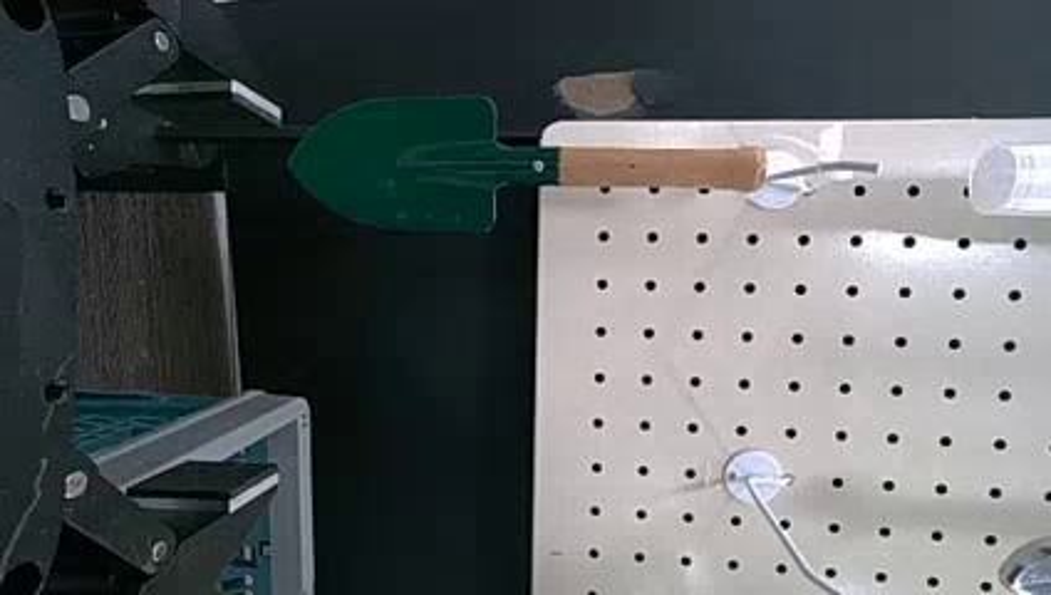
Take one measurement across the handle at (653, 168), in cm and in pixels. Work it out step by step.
Physical size ~ 9.3 cm
Edges: (561, 168), (764, 168)
Apparent size = 764 - 561 = 203 px
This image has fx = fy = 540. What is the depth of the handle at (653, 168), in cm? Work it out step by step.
Depth = focal length * physical size / apparent size = 540 * 9.3 / 203 = 24.7 cm
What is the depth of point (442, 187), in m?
0.245
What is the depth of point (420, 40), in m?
0.369
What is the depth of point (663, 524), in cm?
33.5
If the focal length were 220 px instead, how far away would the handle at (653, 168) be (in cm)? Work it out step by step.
Depth = focal length * physical size / apparent size = 220 * 9.3 / 203 = 10.1 cm
